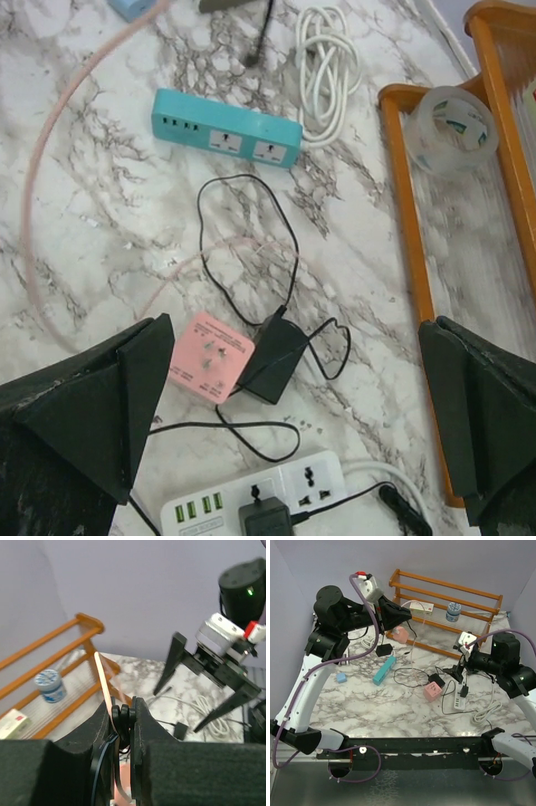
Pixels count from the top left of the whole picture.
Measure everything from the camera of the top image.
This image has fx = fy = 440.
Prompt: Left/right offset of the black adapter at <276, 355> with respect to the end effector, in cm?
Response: 2.9 cm to the left

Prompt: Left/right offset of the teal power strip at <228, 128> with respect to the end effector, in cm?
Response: 8.3 cm to the left

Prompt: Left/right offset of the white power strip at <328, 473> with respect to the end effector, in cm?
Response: 1.9 cm to the right

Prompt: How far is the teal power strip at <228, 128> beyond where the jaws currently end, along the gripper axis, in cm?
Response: 33.0 cm

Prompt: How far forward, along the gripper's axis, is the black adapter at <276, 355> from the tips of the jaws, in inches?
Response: 4.7 in

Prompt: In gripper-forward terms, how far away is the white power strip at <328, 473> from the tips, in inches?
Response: 1.3 in

